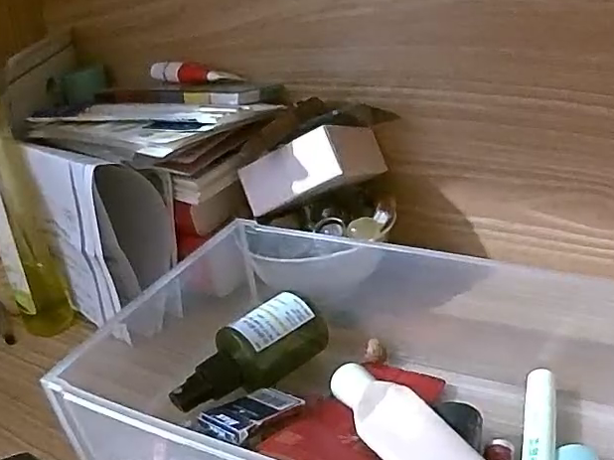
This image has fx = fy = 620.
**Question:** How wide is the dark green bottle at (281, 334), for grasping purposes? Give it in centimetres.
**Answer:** 3.8 centimetres.

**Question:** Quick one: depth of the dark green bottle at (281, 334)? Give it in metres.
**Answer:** 0.330 metres.

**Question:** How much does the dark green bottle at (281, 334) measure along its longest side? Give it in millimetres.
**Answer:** 93 millimetres.

